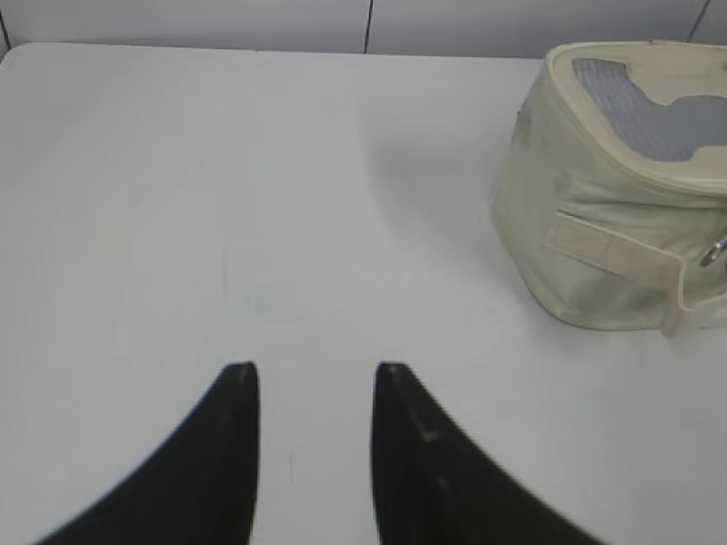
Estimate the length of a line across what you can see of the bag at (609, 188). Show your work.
Real size ≈ 19.6 cm
Opposite edges: (609, 43), (609, 331)
Apparent size = 331 - 43 = 288 px
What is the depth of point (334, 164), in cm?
58.2
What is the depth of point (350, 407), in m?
0.400
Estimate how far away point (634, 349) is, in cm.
44.4
